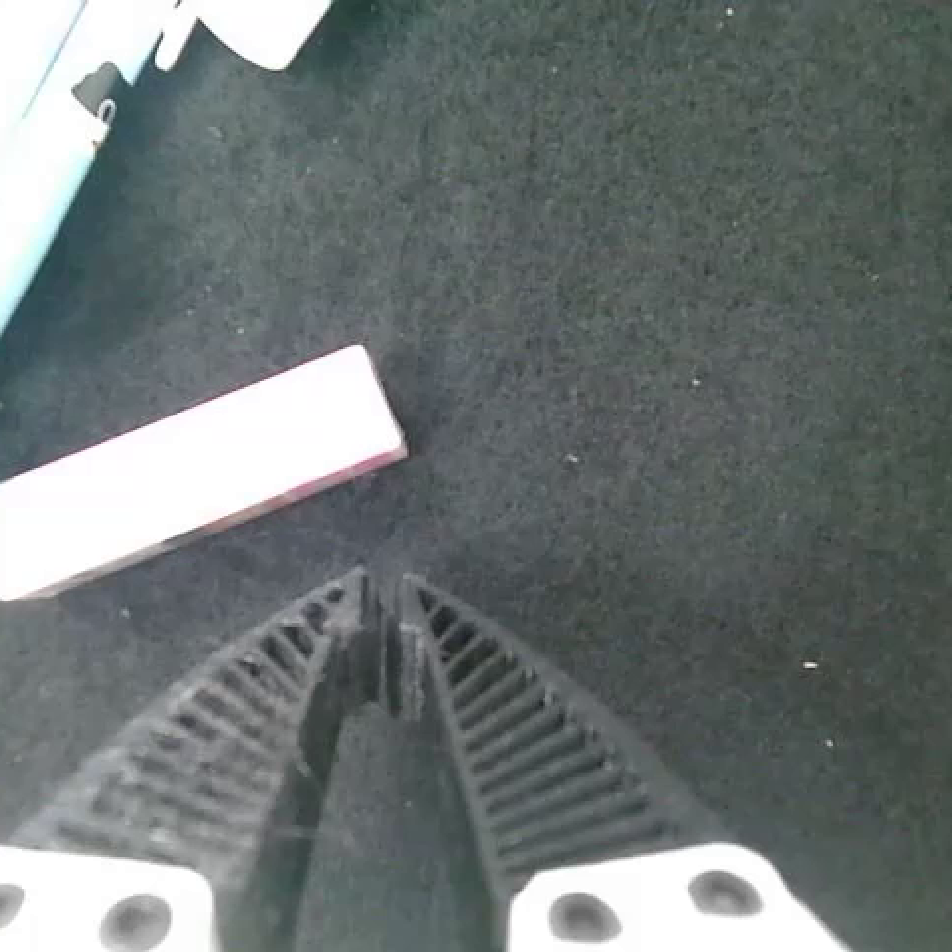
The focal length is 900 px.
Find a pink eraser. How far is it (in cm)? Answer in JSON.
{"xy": [183, 498], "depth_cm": 14.4}
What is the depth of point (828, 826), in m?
0.144
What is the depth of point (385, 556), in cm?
15.0
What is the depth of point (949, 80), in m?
0.152
